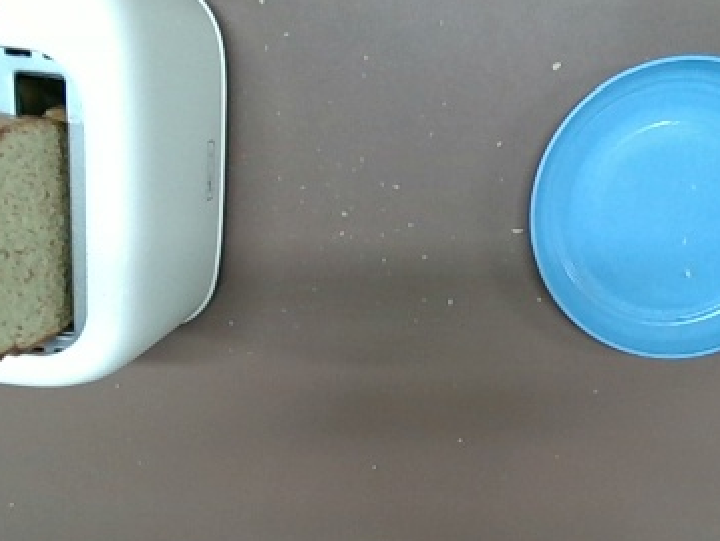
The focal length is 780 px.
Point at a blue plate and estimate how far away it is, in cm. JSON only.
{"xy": [686, 184], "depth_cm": 51.9}
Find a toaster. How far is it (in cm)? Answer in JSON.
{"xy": [43, 23], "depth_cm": 35.4}
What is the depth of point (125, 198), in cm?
38.3
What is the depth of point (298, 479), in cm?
59.3
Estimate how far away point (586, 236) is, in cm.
52.9
